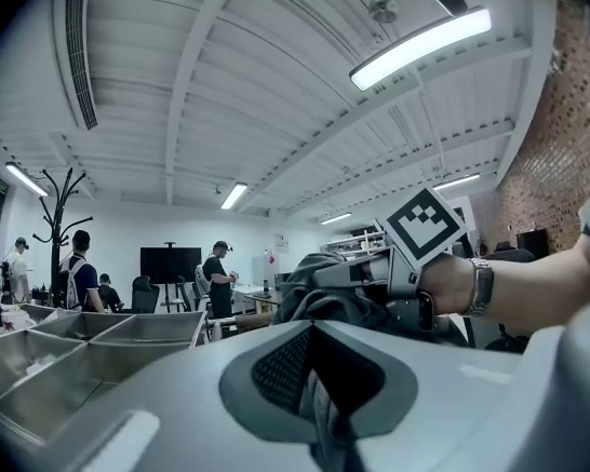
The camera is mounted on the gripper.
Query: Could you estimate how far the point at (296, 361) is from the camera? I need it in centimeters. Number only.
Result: 8.0
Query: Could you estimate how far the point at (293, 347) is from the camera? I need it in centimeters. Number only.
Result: 7.9
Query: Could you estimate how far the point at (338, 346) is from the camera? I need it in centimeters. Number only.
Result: 7.5
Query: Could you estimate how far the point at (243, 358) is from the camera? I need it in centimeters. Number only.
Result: 6.0
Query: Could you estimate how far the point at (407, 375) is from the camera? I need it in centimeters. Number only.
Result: 4.1
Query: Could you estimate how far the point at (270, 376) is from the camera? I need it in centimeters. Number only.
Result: 6.3
